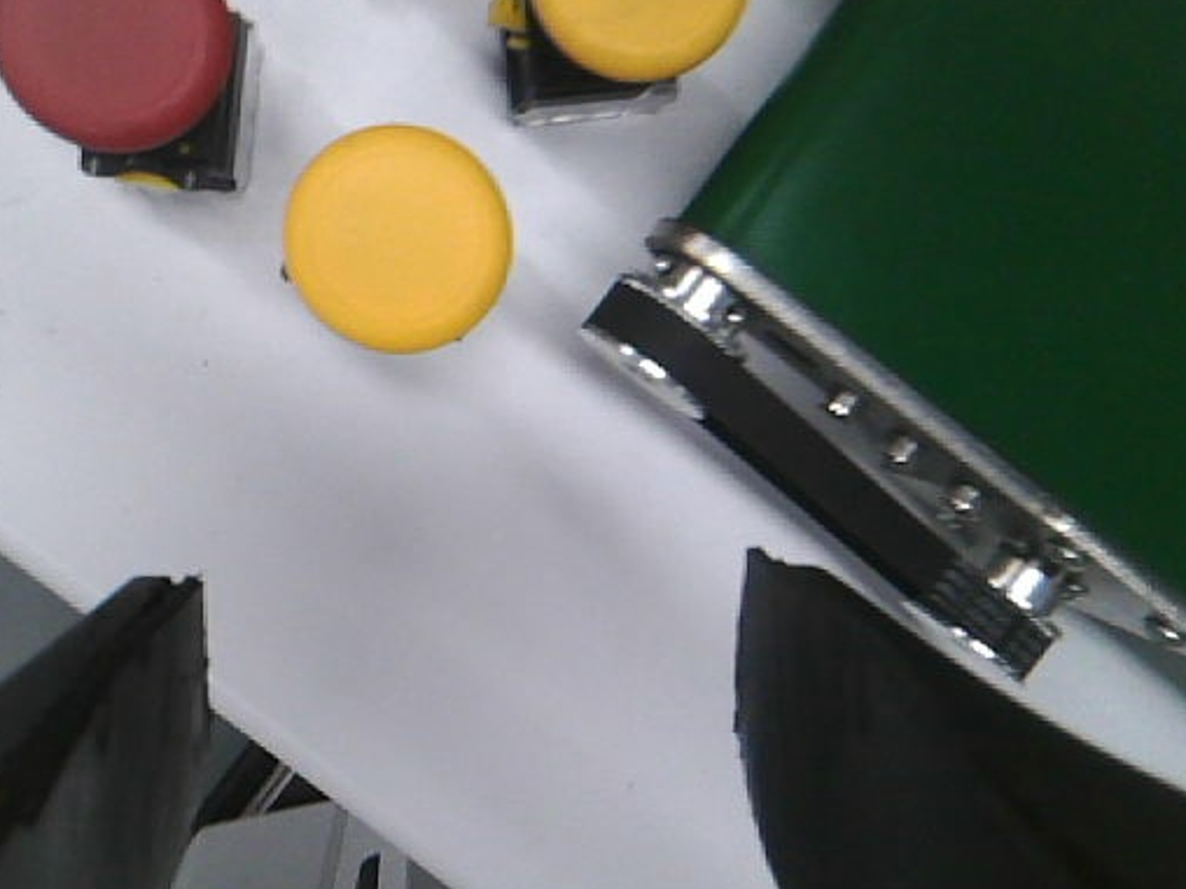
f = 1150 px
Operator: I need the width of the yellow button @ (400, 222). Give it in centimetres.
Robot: about 3.7 centimetres
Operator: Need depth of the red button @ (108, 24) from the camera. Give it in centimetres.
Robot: about 18.1 centimetres
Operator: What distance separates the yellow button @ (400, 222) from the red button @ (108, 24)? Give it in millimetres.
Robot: about 55 millimetres
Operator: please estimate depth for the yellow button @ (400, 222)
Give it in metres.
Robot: about 0.188 metres
